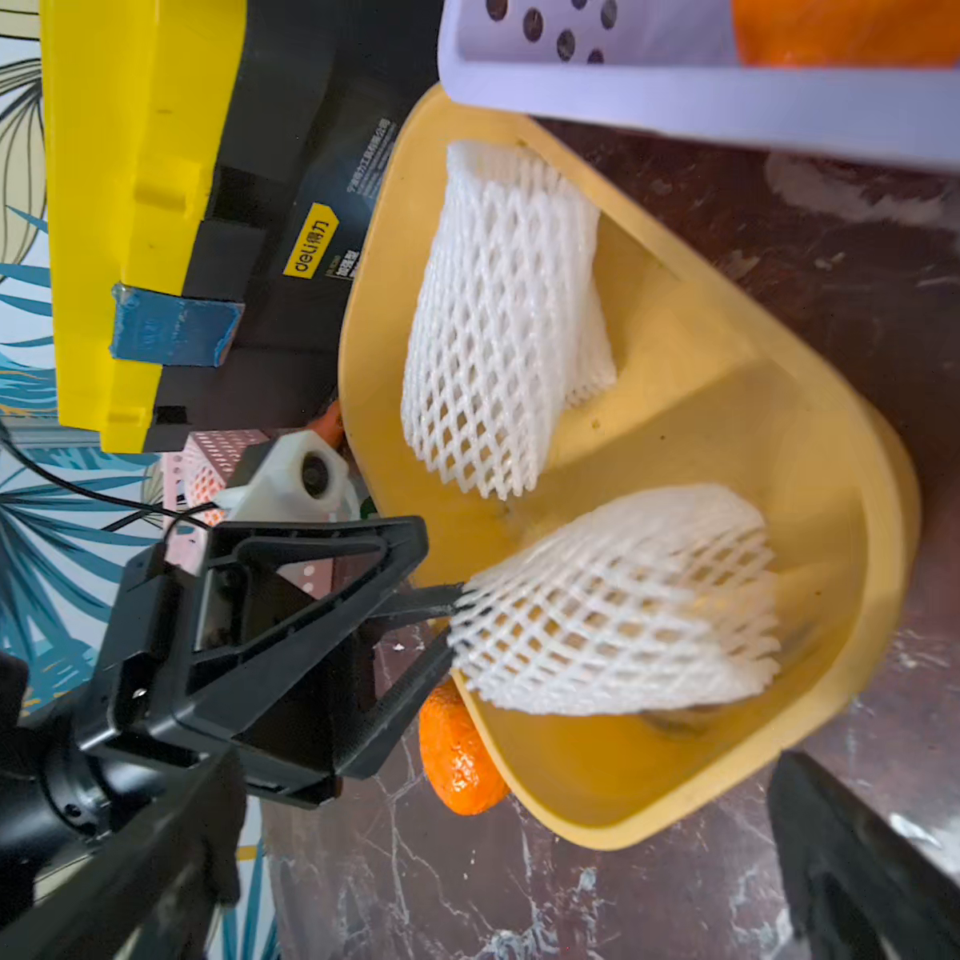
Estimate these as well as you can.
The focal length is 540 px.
1. Tell me how to nudge the arm so it's aiming right at the yellow label. [centimeters]
left 9.5, up 7.0
2. How much do the fingers need to go left or right to get in line with the orange near <464, 778>, in centimeters?
left 1.9
3. What's the along-axis gap between the gripper tips and the orange near <464, 778>, in centimeters? Digits only.
10.7
